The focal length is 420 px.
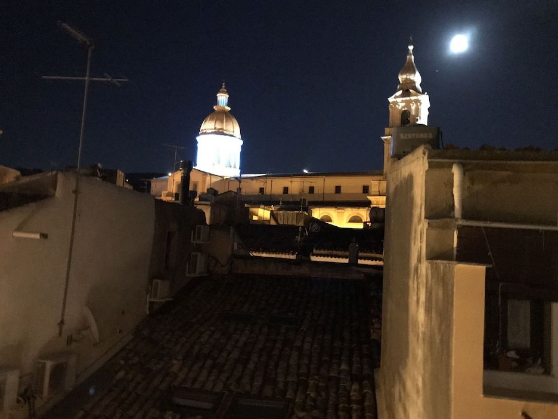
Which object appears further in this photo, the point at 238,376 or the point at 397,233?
the point at 238,376

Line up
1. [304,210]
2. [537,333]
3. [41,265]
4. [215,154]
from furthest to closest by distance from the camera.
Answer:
[215,154] → [304,210] → [41,265] → [537,333]

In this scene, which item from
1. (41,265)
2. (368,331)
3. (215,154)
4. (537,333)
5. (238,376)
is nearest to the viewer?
(537,333)

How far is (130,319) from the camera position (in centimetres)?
868

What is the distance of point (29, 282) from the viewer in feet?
19.1

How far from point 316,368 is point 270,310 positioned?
2.43 meters

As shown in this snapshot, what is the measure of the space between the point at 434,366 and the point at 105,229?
5962mm

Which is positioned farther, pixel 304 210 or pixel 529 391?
pixel 304 210

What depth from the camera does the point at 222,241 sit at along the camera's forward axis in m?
12.4

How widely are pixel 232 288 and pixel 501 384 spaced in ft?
26.7

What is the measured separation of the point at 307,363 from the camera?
7.75 metres

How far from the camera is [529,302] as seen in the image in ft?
12.4

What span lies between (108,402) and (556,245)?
21.7ft

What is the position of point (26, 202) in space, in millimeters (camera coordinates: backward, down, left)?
(-5926, -104, 3541)

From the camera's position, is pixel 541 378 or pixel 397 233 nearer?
pixel 541 378

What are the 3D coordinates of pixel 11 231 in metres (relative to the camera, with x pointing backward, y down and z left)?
(-5.53, 0.29, 3.51)

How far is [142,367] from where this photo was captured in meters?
7.68

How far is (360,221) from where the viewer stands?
41897mm

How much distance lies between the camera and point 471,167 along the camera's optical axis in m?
3.80

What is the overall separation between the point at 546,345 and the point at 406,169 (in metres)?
2.21

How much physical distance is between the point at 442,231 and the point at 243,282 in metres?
8.37

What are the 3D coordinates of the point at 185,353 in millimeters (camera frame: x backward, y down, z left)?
(-8137, 2771, 1813)

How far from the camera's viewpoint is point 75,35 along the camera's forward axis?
288 inches
